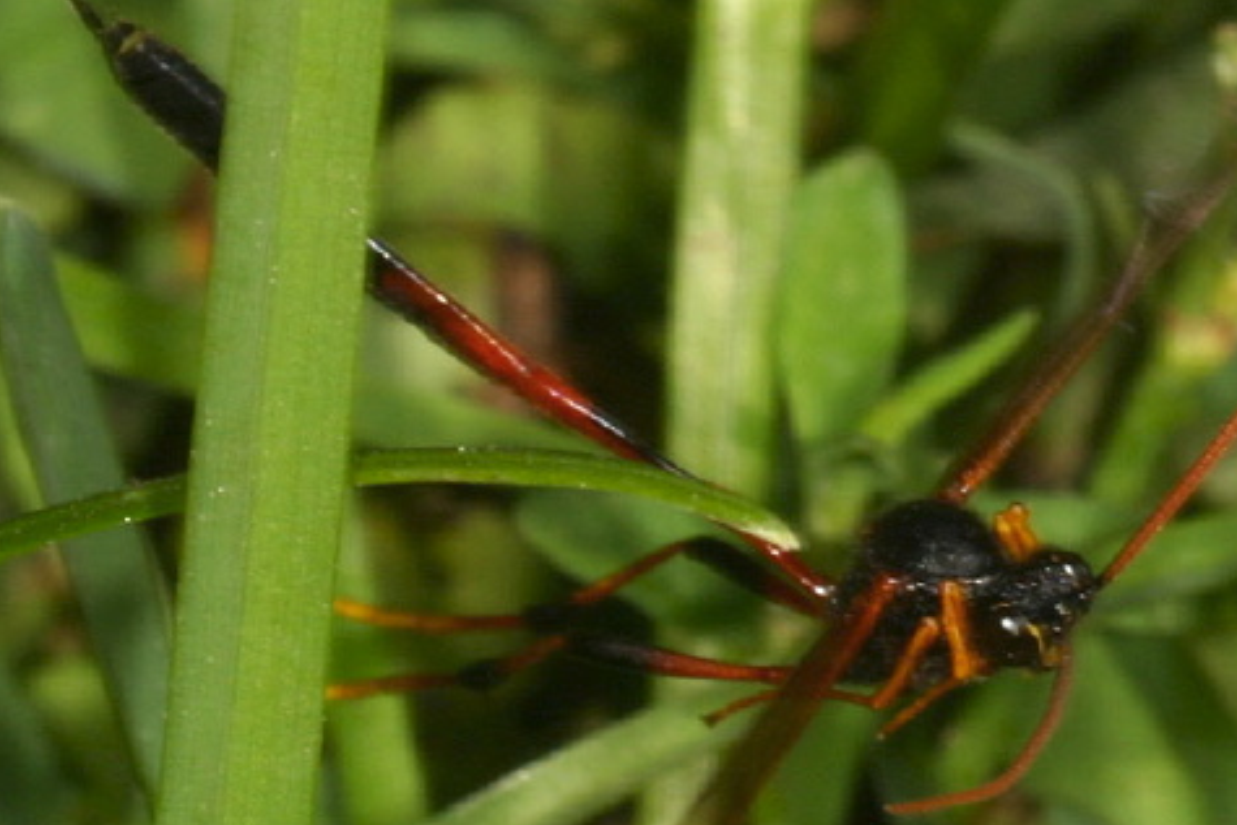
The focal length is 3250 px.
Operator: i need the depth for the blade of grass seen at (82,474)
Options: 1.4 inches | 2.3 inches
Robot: 2.3 inches
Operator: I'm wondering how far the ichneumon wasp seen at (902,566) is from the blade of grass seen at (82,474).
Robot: 0.6 inches.
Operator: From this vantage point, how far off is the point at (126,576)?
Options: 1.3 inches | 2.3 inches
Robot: 2.3 inches
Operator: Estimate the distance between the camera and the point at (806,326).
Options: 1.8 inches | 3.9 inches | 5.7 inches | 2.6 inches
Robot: 2.6 inches
